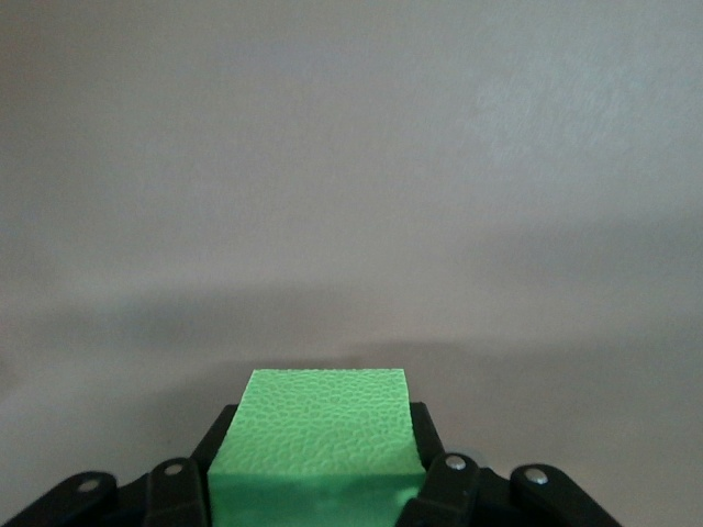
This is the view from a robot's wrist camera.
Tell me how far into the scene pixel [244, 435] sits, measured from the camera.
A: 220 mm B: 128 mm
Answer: B: 128 mm
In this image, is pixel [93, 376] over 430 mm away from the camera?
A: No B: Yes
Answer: A: No
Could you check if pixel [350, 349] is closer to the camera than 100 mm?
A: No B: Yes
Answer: A: No
